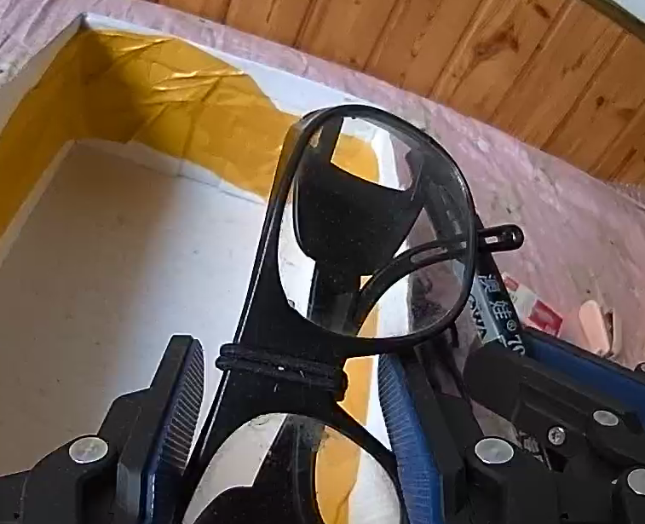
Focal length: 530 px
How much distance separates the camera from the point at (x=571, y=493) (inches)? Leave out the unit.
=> 2.9
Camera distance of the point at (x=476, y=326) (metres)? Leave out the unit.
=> 0.153
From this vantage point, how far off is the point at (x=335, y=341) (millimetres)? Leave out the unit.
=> 106
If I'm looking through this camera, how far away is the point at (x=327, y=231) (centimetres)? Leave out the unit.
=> 12.1
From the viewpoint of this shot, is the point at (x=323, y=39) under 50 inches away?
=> Yes.
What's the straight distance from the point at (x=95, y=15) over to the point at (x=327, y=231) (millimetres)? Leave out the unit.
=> 275
